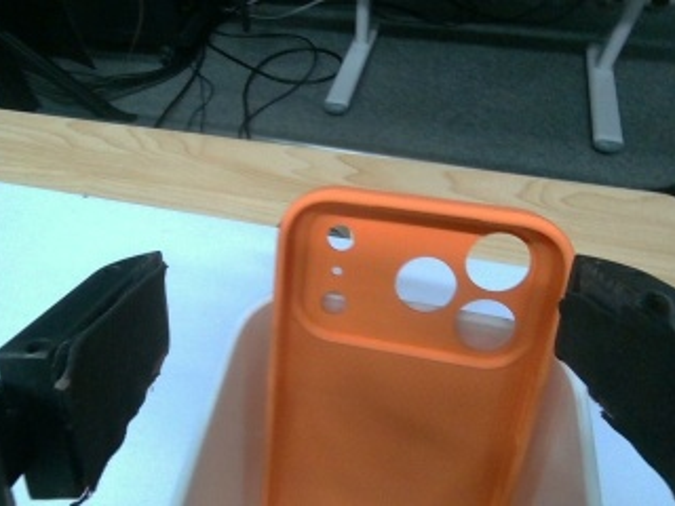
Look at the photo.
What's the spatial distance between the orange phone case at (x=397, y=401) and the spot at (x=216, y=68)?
About 158.9 cm.
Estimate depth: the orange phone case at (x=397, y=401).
About 14.0 cm.
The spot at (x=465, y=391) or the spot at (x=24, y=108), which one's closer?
The spot at (x=465, y=391).
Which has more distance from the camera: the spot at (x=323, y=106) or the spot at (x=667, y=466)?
The spot at (x=323, y=106).
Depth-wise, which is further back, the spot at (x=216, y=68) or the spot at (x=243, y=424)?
The spot at (x=216, y=68).
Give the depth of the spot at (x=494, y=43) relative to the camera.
About 156.2 cm.
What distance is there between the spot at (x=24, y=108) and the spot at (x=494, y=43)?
About 152.2 cm.
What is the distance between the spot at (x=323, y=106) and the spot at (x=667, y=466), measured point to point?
About 139.1 cm.
